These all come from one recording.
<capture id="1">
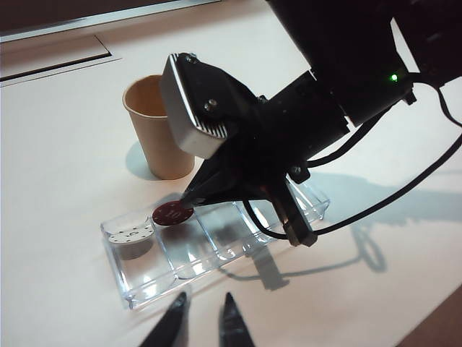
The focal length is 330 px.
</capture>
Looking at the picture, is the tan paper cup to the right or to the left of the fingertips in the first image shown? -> left
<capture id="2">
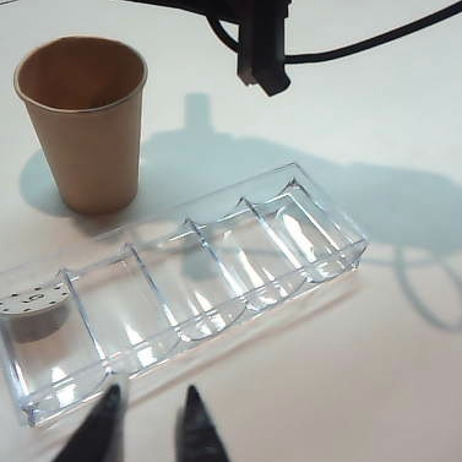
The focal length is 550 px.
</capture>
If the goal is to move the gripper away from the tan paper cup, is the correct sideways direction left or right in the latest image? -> right
